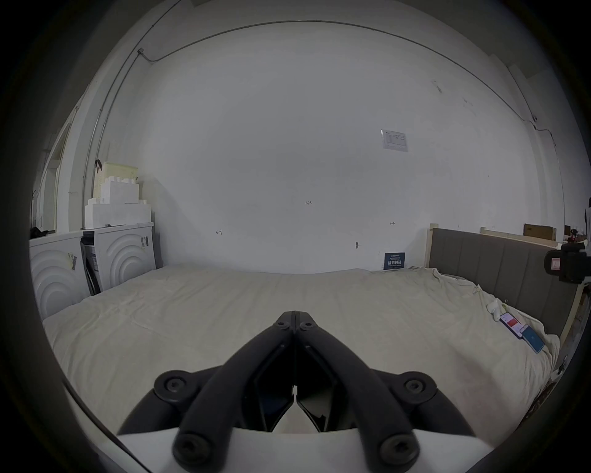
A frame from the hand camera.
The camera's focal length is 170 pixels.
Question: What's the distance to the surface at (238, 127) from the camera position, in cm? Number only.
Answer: 109.2

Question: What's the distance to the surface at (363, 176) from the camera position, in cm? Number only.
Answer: 110.1

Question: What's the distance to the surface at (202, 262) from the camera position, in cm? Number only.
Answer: 121.8

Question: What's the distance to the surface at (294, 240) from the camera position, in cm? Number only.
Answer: 116.8

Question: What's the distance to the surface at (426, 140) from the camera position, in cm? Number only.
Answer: 102.8

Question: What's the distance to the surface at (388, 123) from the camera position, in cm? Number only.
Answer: 103.8

